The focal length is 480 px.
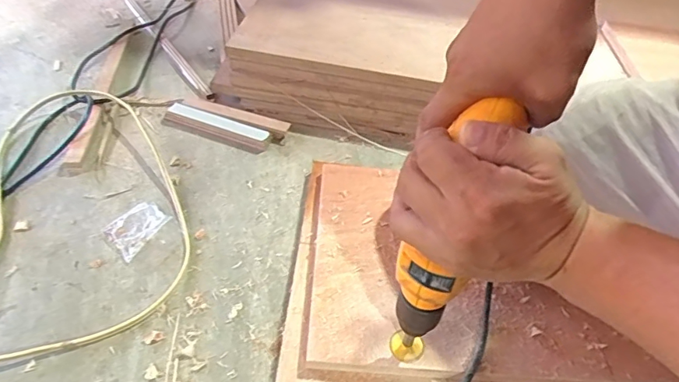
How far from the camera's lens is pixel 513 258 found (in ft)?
0.950

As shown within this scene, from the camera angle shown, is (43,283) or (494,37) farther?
(43,283)

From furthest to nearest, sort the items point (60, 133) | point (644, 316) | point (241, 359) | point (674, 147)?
point (60, 133) > point (241, 359) > point (674, 147) > point (644, 316)

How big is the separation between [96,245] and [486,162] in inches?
19.65

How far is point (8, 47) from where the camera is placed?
0.871 metres

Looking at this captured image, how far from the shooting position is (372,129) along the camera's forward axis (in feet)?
2.608

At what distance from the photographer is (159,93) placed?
813 millimetres

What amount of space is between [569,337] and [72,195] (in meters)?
0.632

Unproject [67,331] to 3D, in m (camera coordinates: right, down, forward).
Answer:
(-0.287, 0.148, 0.509)

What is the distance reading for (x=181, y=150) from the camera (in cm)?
72.0

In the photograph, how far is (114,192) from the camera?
651 millimetres

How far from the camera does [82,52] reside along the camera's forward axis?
874 mm

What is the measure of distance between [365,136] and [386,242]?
26.8cm

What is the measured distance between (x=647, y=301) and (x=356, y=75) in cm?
57.9

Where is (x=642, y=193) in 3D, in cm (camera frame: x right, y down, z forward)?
(24.4, 0.2, 38.9)

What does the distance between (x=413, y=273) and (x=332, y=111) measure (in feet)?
1.525

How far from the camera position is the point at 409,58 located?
2.599 feet

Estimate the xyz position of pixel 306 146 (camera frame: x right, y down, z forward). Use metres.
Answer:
(-0.052, -0.069, 0.762)

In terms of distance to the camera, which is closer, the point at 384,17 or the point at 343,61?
the point at 343,61

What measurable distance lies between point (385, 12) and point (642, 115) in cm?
59.8

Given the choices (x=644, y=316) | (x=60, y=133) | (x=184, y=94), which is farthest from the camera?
(x=184, y=94)

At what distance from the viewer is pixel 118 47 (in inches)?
34.28

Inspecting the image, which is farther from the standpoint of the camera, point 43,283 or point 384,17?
point 384,17
